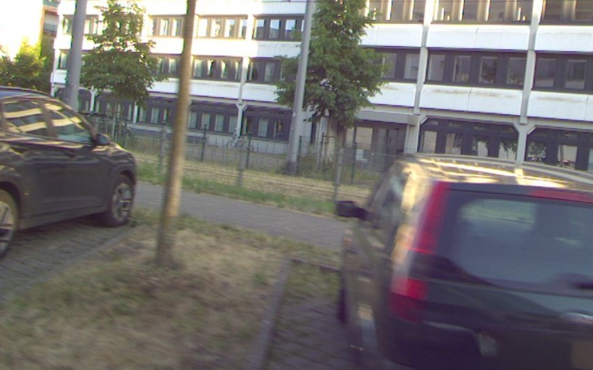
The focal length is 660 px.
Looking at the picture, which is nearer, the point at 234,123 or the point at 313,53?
the point at 313,53

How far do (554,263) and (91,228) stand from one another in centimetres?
722

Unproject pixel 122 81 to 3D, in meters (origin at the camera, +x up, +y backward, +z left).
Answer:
(4.96, -33.83, 8.46)

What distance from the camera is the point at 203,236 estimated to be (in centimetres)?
836

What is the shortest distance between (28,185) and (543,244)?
544 centimetres

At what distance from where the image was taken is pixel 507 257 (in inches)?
106

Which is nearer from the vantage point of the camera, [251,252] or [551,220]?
[551,220]

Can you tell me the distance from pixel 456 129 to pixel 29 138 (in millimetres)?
29308

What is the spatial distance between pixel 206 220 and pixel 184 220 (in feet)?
1.83

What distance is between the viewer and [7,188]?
6.63 metres

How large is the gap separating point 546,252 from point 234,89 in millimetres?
49812

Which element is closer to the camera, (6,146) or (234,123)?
(6,146)

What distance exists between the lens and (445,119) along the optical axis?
34.3 metres

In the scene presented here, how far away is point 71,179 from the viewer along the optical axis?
24.9 ft

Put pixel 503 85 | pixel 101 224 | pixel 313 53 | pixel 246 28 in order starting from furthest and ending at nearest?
pixel 246 28 → pixel 503 85 → pixel 313 53 → pixel 101 224

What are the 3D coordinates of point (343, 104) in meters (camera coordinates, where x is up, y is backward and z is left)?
(3.12, -26.31, -1.97)

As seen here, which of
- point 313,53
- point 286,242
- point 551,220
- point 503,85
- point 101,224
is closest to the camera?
point 551,220

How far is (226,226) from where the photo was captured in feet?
29.5

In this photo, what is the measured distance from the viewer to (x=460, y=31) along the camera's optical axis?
110 feet

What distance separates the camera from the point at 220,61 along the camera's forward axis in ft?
174

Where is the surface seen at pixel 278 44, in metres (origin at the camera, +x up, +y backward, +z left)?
(10.10, -49.30, 1.22)

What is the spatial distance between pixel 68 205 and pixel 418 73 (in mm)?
29417

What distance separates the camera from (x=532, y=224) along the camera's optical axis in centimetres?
259
